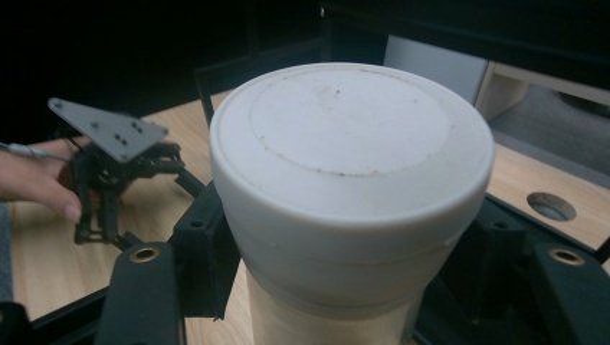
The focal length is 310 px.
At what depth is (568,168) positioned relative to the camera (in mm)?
1257

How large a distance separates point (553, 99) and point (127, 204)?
85.17 inches

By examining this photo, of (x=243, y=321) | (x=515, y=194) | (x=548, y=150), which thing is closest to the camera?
(x=243, y=321)

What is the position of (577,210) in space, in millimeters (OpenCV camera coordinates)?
(266, 37, 302)

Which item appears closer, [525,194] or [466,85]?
[525,194]

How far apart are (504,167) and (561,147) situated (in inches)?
54.15

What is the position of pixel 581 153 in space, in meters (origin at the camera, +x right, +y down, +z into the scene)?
(1.195, -0.083, 1.337)

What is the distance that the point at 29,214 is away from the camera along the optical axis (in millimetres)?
323

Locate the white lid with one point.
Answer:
(351, 154)

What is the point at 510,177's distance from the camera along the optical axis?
343 mm

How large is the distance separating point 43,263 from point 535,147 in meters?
1.684

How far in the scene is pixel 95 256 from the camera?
0.278 m

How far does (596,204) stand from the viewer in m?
0.309

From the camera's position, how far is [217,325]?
241 mm

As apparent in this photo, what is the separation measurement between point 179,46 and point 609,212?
3.825 feet

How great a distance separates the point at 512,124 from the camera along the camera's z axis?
60.86 inches

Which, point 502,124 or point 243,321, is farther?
point 502,124

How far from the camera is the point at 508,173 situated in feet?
1.145
